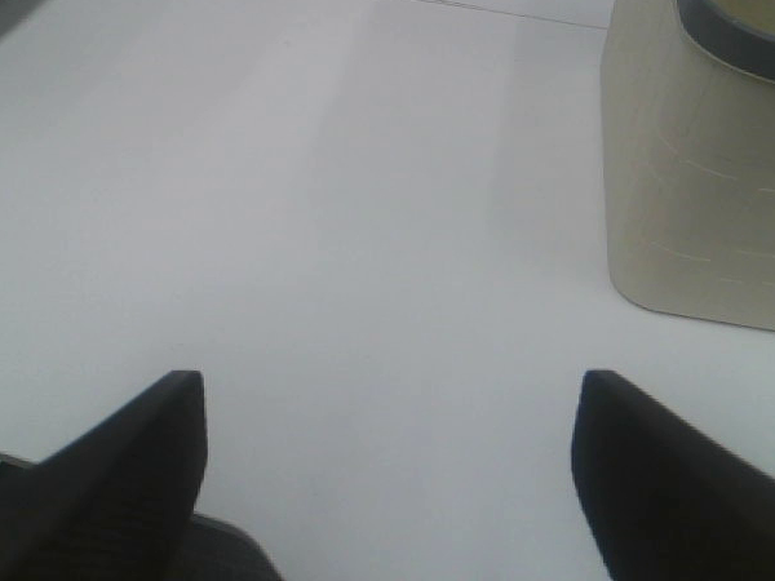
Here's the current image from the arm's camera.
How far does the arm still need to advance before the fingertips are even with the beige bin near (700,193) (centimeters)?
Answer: The beige bin near (700,193): 23.0 centimeters.
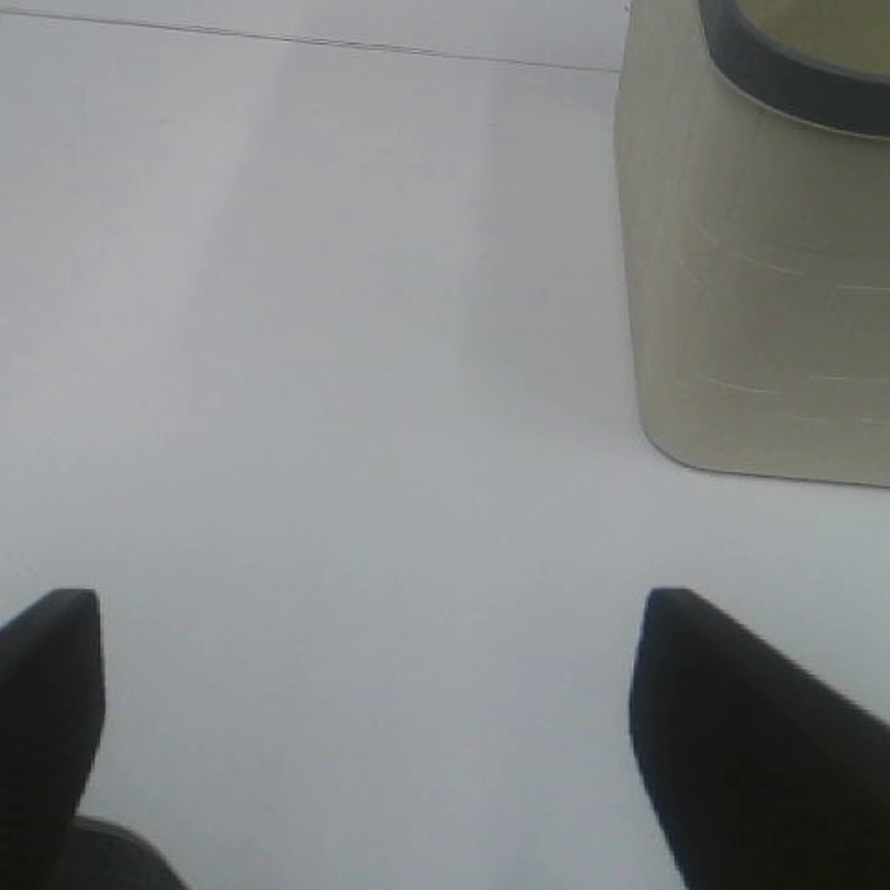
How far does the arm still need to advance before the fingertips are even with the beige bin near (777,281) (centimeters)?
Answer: The beige bin near (777,281): 23.0 centimeters.
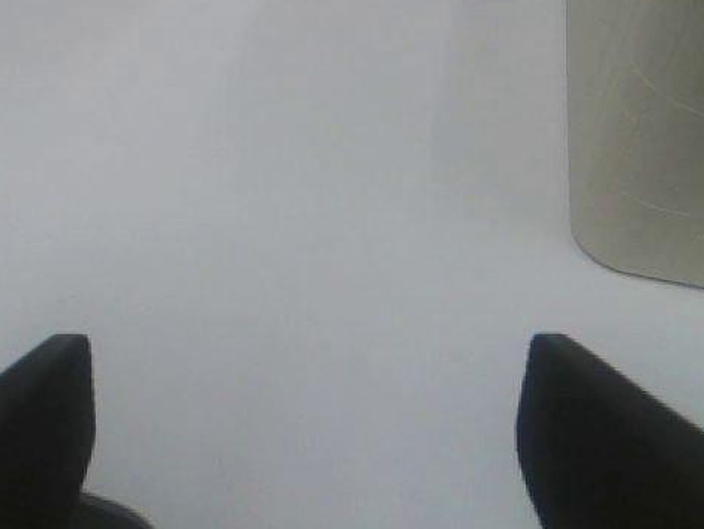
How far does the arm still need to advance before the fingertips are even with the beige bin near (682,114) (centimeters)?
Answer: The beige bin near (682,114): 22.1 centimeters.
